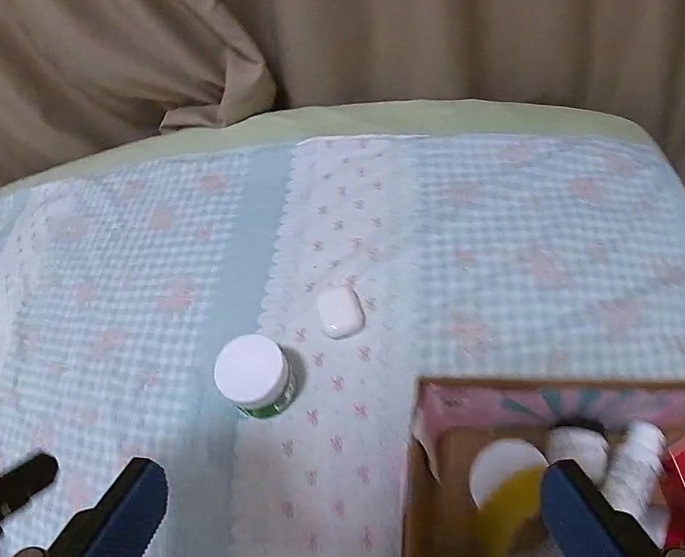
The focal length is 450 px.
The surface at [645, 91] sits 61.5cm from the camera.
The surface at [318, 443] is at a depth of 38.8cm.
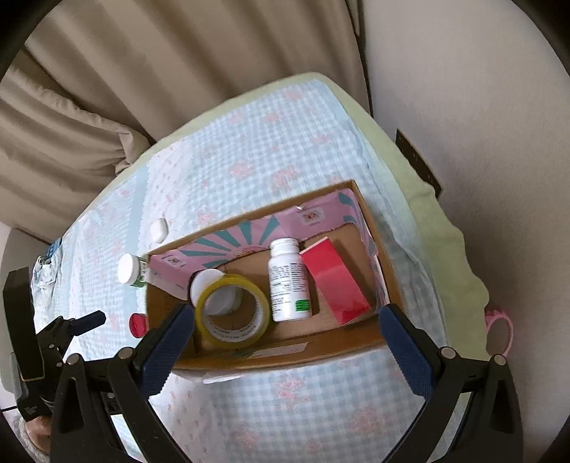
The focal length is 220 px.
The surface at [405, 145] sits 53.7cm from the camera.
The surface at [324, 418] is at a depth of 21.5cm.
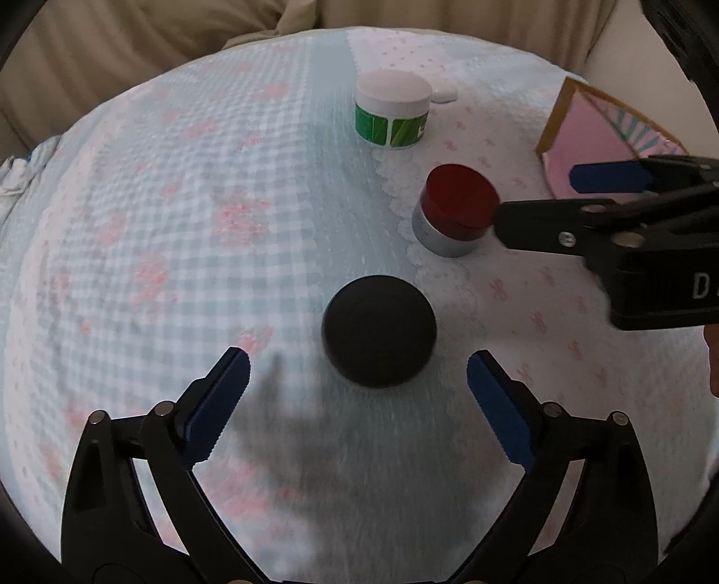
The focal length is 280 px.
The surface at [499, 157] sits 22.7cm from the camera.
The surface at [211, 145] is at a depth of 23.5cm.
